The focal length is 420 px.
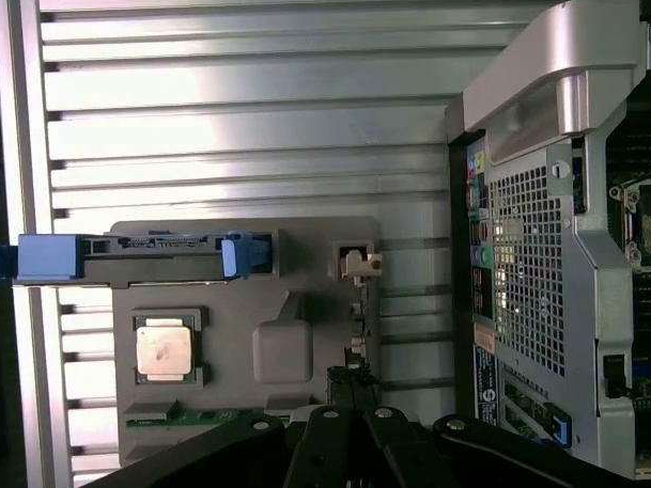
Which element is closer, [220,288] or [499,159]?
[499,159]

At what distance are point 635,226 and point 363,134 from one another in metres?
0.23

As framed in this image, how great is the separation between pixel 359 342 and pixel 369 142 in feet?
0.55

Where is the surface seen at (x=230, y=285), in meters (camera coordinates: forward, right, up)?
(0.344, -0.078, -0.034)

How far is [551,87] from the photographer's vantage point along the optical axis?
0.21 m

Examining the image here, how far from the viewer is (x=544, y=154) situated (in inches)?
8.69

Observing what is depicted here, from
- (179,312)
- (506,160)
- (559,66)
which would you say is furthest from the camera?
(179,312)

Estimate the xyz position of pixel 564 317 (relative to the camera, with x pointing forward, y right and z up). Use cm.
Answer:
(20.9, 12.1, -3.7)

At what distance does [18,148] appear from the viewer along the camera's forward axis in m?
0.35

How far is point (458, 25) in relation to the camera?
0.35m

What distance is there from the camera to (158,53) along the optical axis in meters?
0.35

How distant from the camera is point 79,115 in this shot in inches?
13.81

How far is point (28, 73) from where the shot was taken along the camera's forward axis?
1.148 feet

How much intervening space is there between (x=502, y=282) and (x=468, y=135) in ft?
0.36

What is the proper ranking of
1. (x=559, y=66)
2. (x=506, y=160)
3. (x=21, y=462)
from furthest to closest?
(x=21, y=462) → (x=506, y=160) → (x=559, y=66)

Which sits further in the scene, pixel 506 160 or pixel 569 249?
pixel 506 160

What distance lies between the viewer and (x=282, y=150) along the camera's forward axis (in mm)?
351

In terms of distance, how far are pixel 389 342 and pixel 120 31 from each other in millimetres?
342

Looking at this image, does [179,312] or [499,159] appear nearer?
[499,159]

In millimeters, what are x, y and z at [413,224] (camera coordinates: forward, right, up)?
(352, 73, 16)

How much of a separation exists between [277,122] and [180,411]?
0.819ft

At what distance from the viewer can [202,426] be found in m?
0.32

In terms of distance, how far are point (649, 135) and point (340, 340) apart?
0.980 ft
